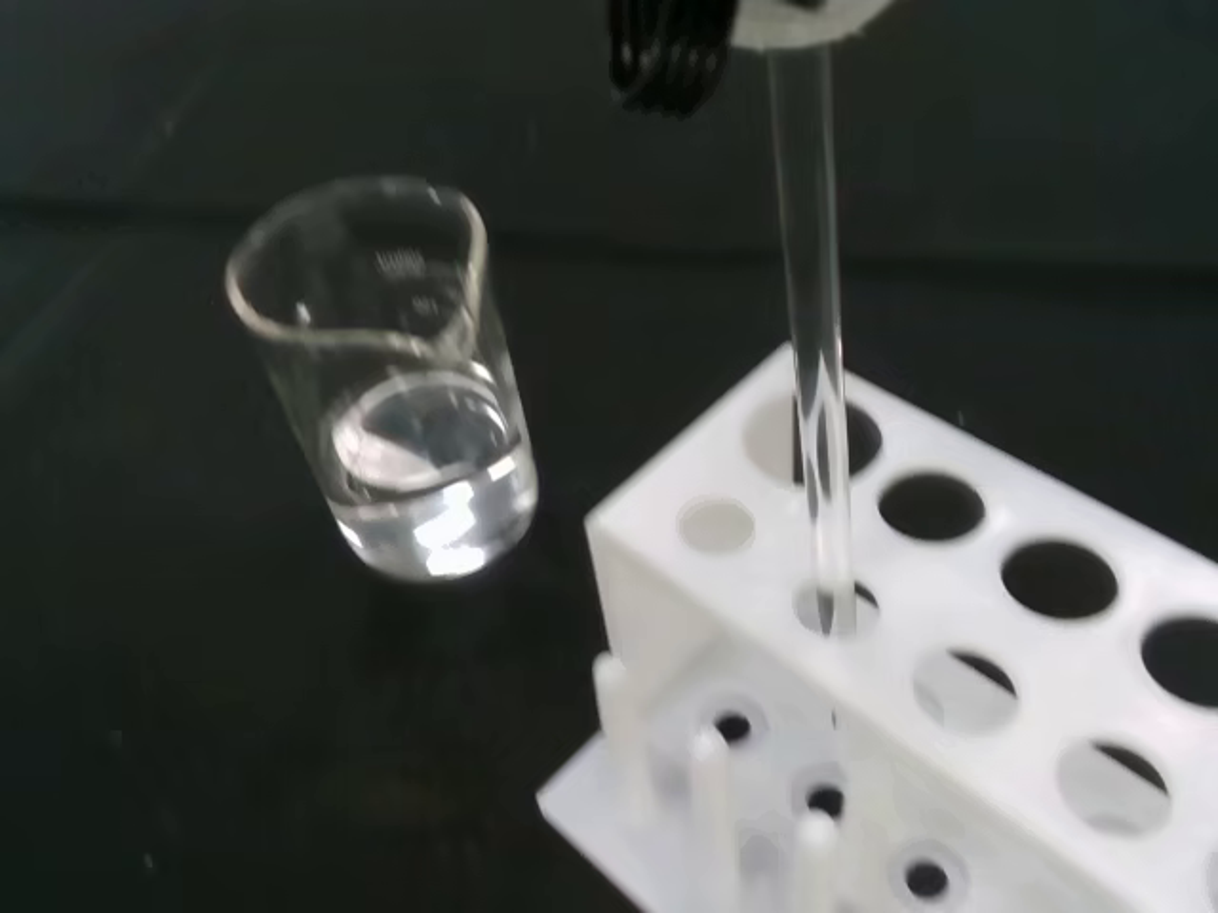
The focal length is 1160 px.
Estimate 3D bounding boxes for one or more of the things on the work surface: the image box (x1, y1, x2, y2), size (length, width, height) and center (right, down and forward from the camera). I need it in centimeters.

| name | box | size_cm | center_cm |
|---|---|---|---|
| glass beaker | [226, 177, 537, 580] | [6.6, 6.4, 9.9] | [-6.0, -1.8, 33.8] |

